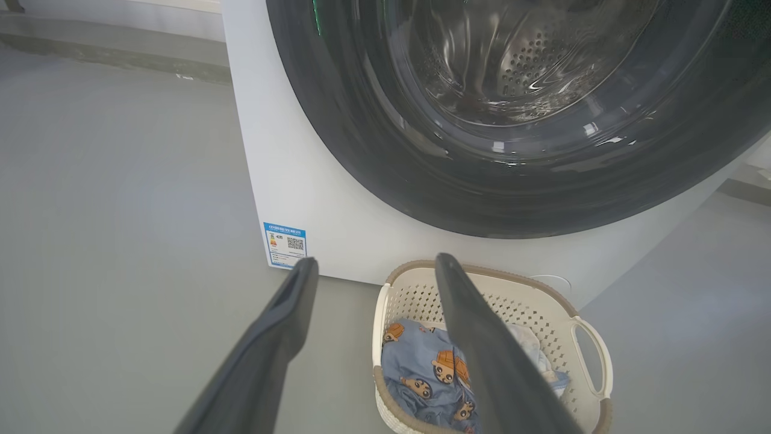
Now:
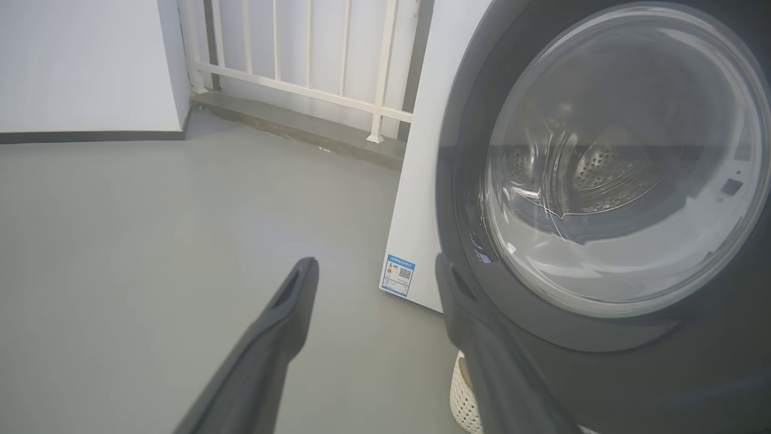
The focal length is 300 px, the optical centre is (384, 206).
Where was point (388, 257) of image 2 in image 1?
[264, 225]
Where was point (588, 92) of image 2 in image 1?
out of view
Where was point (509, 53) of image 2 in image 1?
out of view
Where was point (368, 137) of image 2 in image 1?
hidden
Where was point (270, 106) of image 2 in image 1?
[101, 25]
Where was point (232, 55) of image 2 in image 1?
out of view
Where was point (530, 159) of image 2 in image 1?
[444, 57]
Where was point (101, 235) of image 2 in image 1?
out of view
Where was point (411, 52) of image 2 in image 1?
out of view
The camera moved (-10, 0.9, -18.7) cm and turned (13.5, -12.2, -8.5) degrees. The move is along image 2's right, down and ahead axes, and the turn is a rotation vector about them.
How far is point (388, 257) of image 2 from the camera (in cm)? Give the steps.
Match in image 1: (264, 225)
Lens distortion: small
Corrected for the turn = (264, 225) rotated by (-13.5, 12.2, 8.5) degrees = (324, 282)
Shift in x = 324 − 388 = -64 px
Pixels from centre = 324 − 384 = -60 px
Depth = (focal length × move right − pixels from centre × move ahead) / shift = (300 × (-10) − (-60) × (-18.7)) / (-64) = (-3000 − 1122) / (-64) = -4122 / (-64) = 64.4 cm
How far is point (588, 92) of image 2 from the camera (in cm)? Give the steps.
Match in image 1: out of view, so can't triangulate
Estimated depth ≈ 42.0 cm
